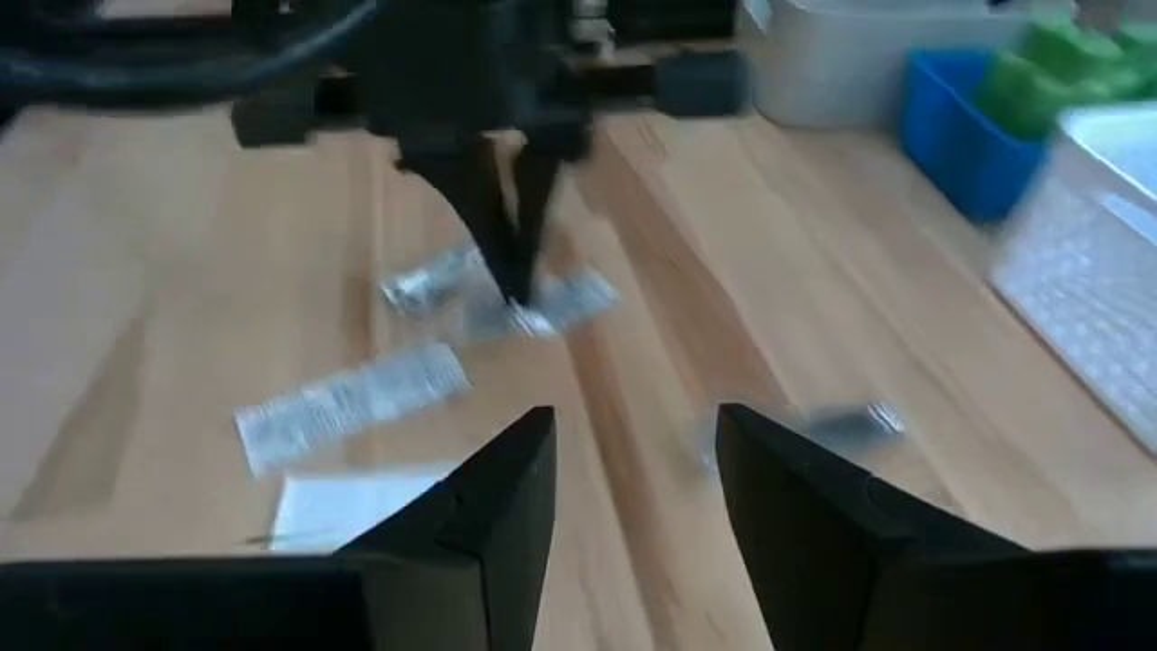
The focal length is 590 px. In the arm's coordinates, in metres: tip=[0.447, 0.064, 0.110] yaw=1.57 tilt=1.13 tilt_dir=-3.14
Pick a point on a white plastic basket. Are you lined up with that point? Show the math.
White plastic basket: at (1074, 272)
Where the gripper would land if it went straight down: (623, 626)
Offset right in the image ≈ 0.206 m
Offset up in the image ≈ 0.134 m
Image right, in the arm's axes = (cos(yaw), sin(yaw)) = (cos(1.57), sin(1.57)) = (0.001, 1.000)
Image up, in the arm's axes = (-sin(yaw), cos(yaw)) = (-1.000, 0.001)
Move = offset right × image right + offset up × image up = 0.206 × (0.001, 1.000) + 0.134 × (-1.000, 0.001) = (-0.134, 0.206) m
Goal = tip + move = (0.447, 0.064) + (-0.134, 0.206) = (0.313, 0.270) m
Distance to move = √((-0.134)² + 0.206²) = 0.246 m
Lined up (within 0.02 m)? 0.246 ≥ 0.02, so no
